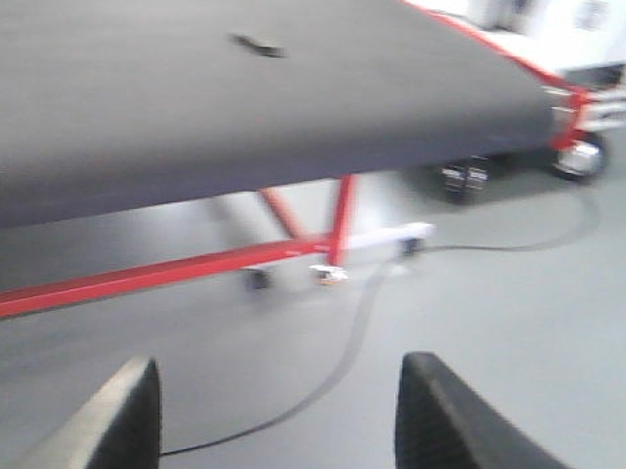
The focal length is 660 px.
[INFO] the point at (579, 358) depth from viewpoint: 1.717 meters
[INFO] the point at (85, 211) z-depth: 0.723 meters
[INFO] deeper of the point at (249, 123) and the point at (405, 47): the point at (405, 47)
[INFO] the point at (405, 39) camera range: 1.120 meters
